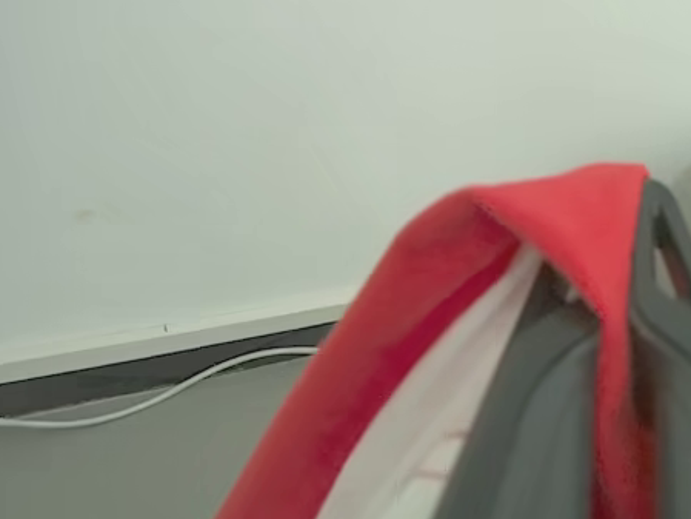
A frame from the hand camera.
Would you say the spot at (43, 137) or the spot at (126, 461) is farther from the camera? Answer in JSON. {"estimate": "spot at (126, 461)"}
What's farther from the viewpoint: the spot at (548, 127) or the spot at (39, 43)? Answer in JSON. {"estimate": "spot at (548, 127)"}
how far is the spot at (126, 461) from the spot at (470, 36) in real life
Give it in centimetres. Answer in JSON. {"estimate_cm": 43.3}
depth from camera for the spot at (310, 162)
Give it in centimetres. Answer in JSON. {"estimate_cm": 65.4}
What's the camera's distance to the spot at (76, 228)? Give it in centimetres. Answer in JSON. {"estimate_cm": 63.5}
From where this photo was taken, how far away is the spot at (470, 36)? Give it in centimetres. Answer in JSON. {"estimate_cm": 61.4}
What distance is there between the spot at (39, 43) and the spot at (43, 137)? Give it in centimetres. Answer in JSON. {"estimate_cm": 6.9}
